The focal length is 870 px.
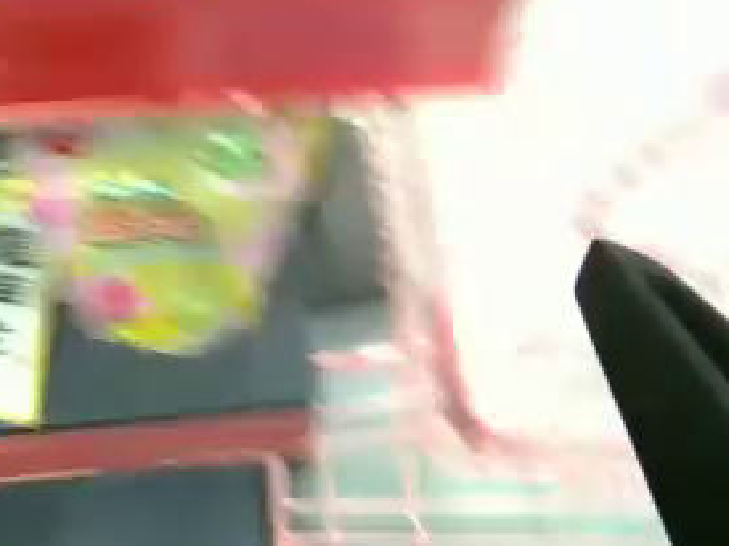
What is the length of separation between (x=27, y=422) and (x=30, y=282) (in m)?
0.10

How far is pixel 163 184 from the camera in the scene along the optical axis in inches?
19.81

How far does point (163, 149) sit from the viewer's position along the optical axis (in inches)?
19.43

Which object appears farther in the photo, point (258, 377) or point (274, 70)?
point (258, 377)

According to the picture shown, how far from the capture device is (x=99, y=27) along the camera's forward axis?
244 mm

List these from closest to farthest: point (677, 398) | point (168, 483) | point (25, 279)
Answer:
point (677, 398) < point (25, 279) < point (168, 483)

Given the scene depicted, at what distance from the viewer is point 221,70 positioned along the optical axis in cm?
26.3

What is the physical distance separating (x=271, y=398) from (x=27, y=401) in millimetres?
170

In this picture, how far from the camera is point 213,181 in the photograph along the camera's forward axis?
504 millimetres

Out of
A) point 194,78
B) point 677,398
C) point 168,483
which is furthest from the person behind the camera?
point 168,483

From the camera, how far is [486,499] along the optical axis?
44.08 inches

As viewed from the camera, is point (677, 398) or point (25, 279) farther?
point (25, 279)

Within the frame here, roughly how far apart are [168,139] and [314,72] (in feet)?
0.78

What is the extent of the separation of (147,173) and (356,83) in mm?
250

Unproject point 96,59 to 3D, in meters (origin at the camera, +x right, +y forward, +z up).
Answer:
(-0.078, 0.249, 0.063)

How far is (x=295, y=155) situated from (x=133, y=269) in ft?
0.43

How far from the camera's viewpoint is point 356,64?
276 mm

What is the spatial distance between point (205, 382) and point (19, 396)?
13.0 centimetres

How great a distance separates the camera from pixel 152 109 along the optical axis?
0.868ft

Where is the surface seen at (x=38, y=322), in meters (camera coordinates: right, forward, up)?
(-0.232, 0.595, -0.034)

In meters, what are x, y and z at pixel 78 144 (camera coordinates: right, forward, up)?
(-0.165, 0.487, 0.075)

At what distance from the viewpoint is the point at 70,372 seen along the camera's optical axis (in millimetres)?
598
